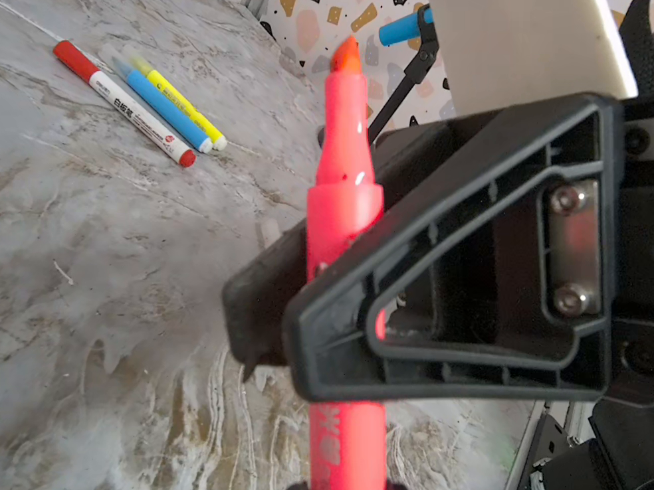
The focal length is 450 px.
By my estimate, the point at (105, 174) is 35.4 centimetres from the camera.
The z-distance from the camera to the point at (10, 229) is 28.3 centimetres.
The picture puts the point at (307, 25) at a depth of 78.6 centimetres.
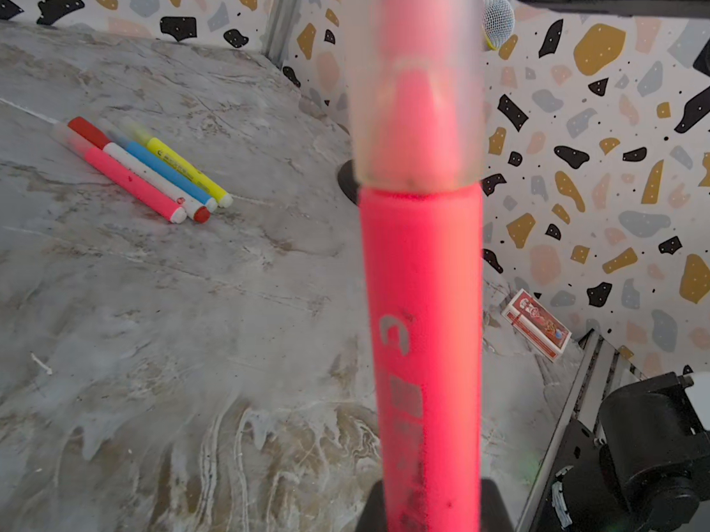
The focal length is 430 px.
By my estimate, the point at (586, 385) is 51.6 centimetres from the camera.
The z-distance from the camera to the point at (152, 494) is 28.2 centimetres.
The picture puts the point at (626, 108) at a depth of 51.6 centimetres.
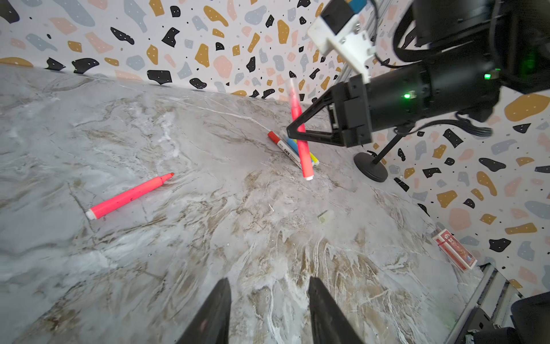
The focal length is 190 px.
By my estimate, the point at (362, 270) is 35.7 centimetres from the camera.
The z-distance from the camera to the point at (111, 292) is 21.5 centimetres.
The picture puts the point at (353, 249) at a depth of 38.2 centimetres.
